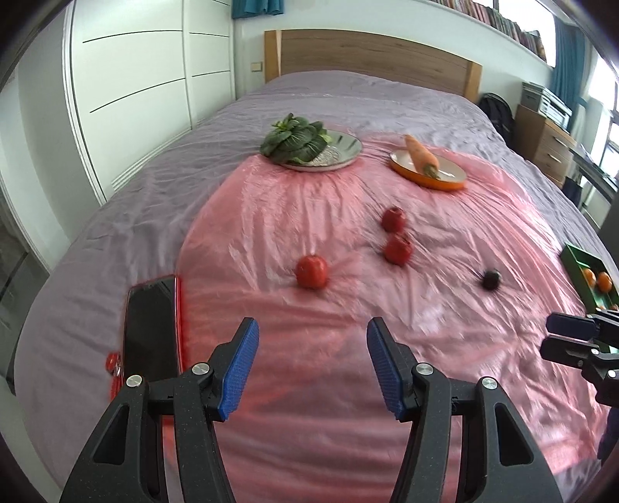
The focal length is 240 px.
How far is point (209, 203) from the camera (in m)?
0.277
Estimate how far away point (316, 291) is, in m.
0.222
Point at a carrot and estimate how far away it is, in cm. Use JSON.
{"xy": [426, 163], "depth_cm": 37.6}
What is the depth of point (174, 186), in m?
0.350
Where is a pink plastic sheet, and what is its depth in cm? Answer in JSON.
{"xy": [312, 432], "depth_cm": 13.7}
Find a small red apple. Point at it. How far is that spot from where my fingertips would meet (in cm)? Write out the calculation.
Where the fingertips would meet: pixel (310, 322), depth: about 13.1 cm
Small red apple: pixel (312, 269), depth: about 21.5 cm
Forward = object depth - fingertip depth = 21.5 - 13.1 = 8.4 cm
Right of the fingertips: about 0.2 cm
Down from the fingertips: about -2.7 cm
Straight-line distance = sqrt(forward^2 + right^2 + down^2) = sqrt(8.4^2 + 0.2^2 + (-2.7)^2) = 8.8 cm
